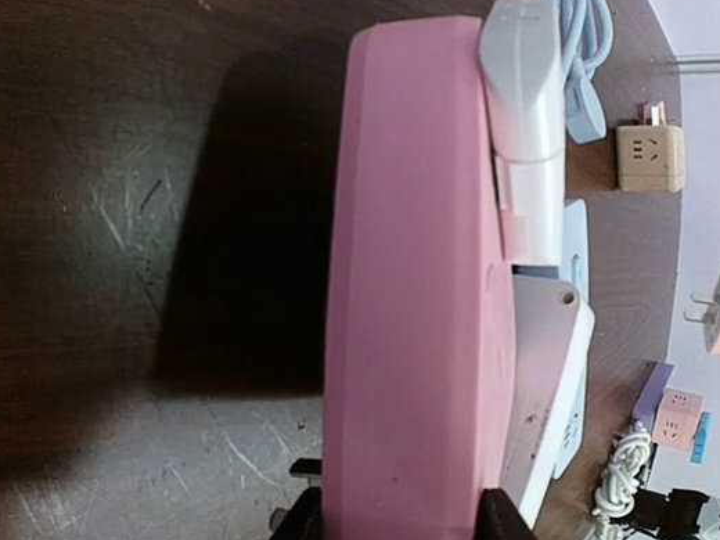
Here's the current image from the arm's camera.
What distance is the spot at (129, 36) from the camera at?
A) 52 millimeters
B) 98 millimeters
B
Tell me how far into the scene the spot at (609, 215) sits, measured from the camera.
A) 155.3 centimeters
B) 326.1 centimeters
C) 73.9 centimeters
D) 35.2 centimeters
D
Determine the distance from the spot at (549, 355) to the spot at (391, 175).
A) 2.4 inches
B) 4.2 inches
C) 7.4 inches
B
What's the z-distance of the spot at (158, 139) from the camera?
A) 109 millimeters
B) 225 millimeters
A
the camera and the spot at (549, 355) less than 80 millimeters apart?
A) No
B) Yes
A
